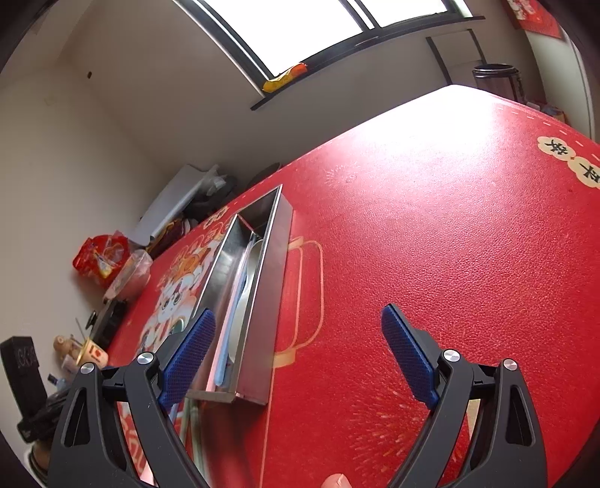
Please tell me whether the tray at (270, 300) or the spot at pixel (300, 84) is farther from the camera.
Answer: I think the spot at pixel (300, 84).
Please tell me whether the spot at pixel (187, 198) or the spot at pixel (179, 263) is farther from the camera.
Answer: I think the spot at pixel (187, 198).
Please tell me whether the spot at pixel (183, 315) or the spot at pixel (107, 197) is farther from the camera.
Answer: I think the spot at pixel (107, 197).
